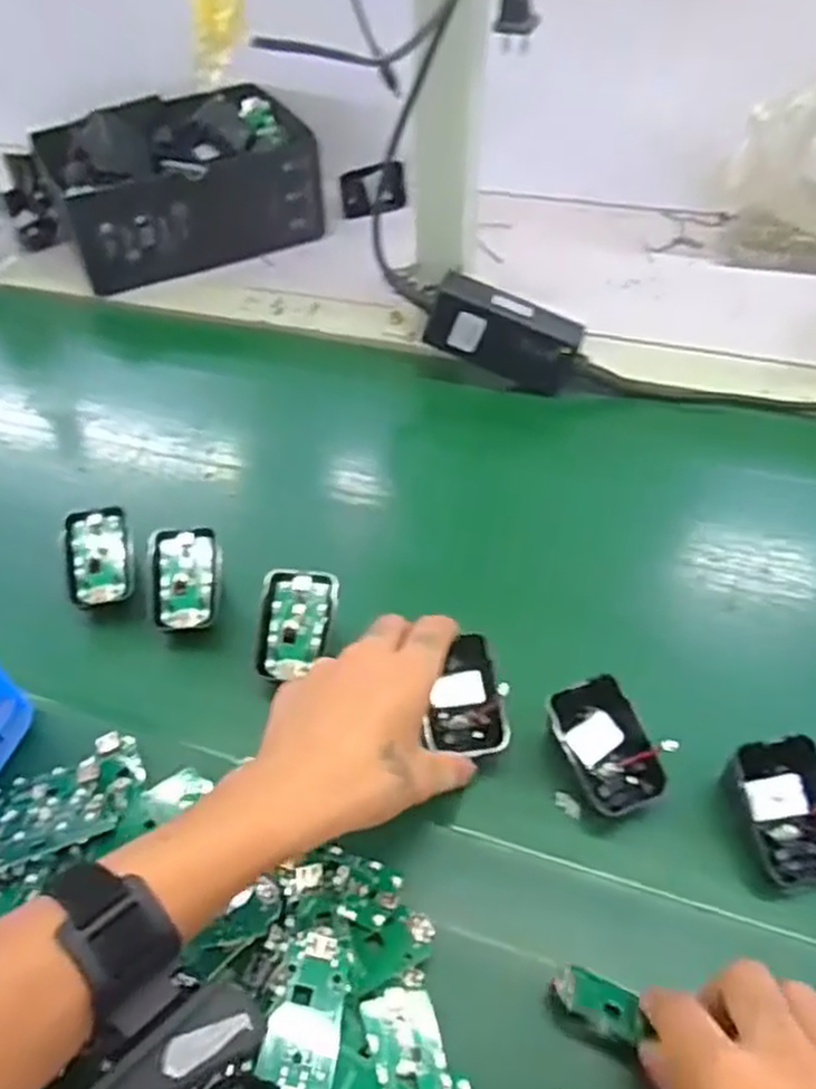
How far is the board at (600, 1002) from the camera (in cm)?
37.1
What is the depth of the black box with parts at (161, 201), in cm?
81.4
